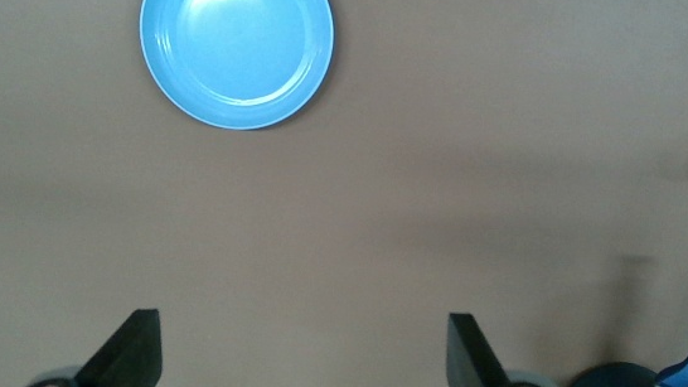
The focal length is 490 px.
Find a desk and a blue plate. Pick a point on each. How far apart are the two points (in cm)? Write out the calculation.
Desk: pixel (439, 170), depth ~ 56.0 cm
Blue plate: pixel (237, 30), depth ~ 51.7 cm
Offset in the image plane ~ 26.8 cm
Depth offset = 56.0 - 51.7 = 4.3 cm
Distance = sqrt(offset in the image plane**2 + depth offset**2) = sqrt(26.8**2 + 4.3**2) = 27.1 cm
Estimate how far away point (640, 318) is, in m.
0.607
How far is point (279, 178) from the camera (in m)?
0.559
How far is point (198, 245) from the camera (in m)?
0.576
